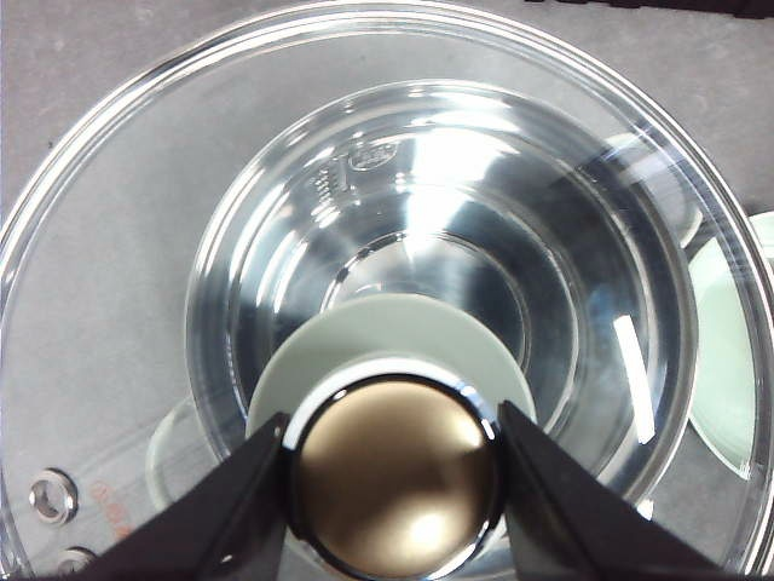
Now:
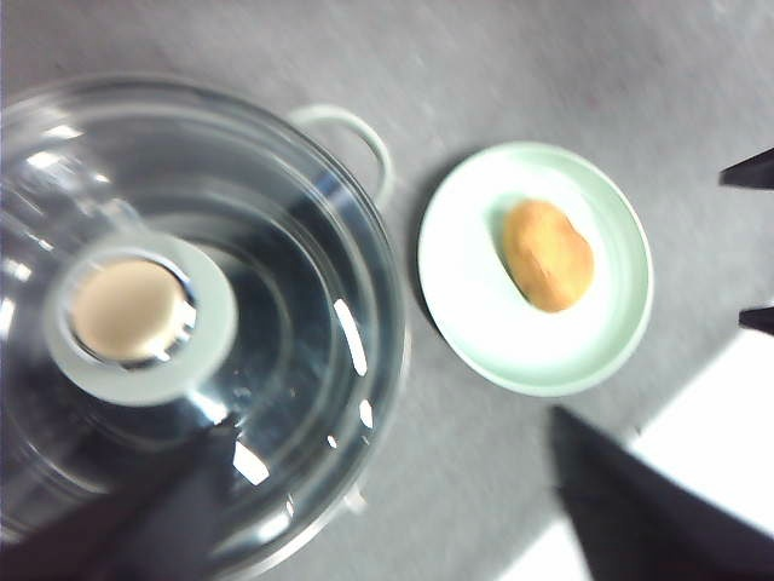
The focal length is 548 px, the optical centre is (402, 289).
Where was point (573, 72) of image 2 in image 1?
out of view
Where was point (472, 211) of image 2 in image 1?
hidden
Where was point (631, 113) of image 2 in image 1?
out of view
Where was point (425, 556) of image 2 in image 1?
out of view
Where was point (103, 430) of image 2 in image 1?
hidden
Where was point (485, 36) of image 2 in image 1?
out of view
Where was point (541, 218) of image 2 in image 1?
out of view
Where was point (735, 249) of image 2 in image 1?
out of view
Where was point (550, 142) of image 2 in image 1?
out of view
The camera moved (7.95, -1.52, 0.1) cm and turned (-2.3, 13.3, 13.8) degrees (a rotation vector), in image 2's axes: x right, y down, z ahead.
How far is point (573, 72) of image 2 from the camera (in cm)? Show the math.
In image 1: out of view, so can't triangulate
Estimated depth: about 50.6 cm
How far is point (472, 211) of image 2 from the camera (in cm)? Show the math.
In image 1: hidden, so can't triangulate
Estimated depth: about 45.9 cm
